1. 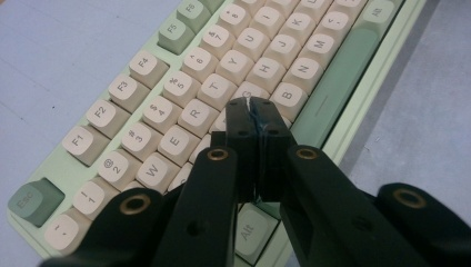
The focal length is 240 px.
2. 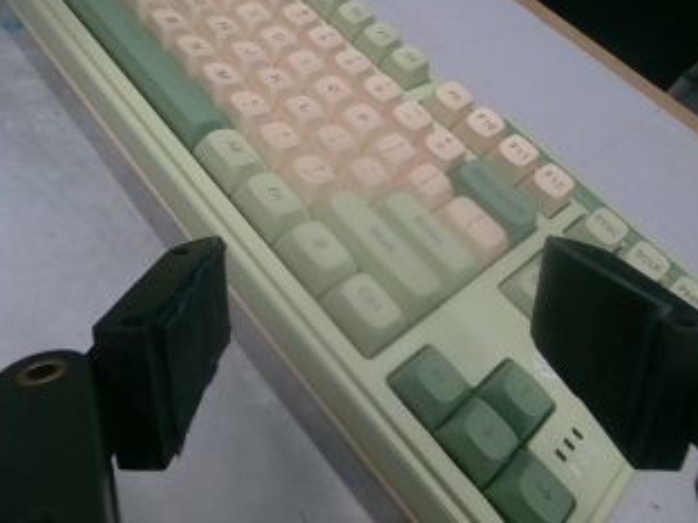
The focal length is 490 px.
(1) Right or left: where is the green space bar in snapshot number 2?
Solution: left
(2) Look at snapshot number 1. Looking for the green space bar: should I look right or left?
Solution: right
